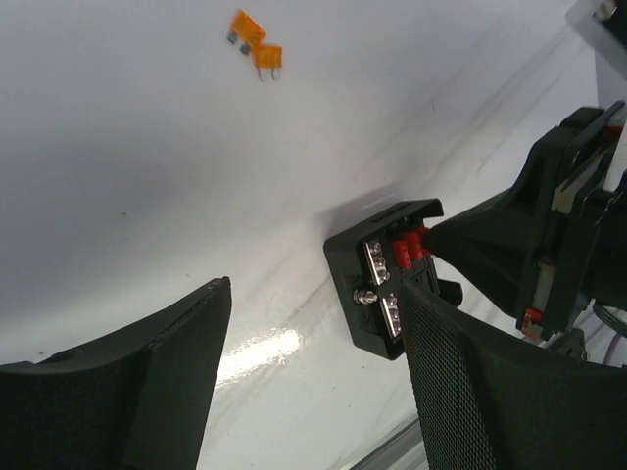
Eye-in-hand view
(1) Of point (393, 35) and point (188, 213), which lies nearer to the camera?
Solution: Point (188, 213)
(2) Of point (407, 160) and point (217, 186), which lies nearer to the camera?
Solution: Point (217, 186)
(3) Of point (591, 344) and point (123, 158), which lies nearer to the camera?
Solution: Point (123, 158)
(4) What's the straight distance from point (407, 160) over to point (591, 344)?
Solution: 377 millimeters
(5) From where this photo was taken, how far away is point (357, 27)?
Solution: 270 millimeters
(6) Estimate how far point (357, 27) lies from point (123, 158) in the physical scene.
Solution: 185 millimeters
